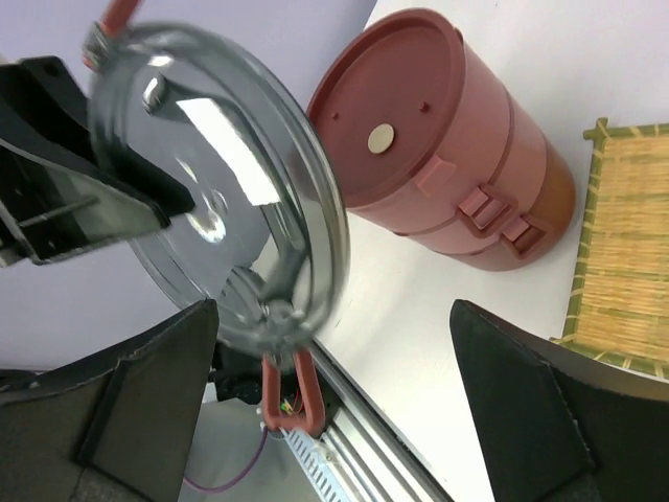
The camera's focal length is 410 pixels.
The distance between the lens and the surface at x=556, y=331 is 14.9 inches.
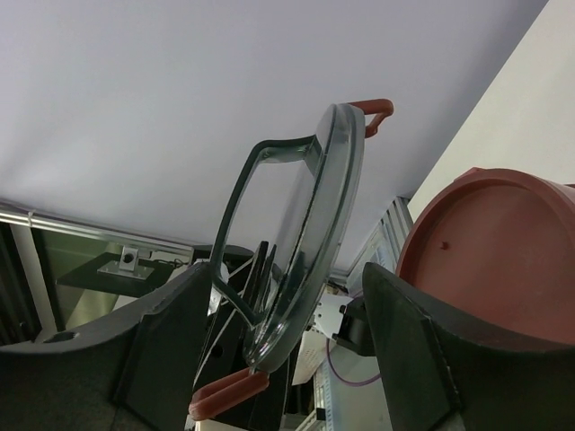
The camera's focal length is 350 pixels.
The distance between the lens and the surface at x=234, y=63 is 23.2 inches.
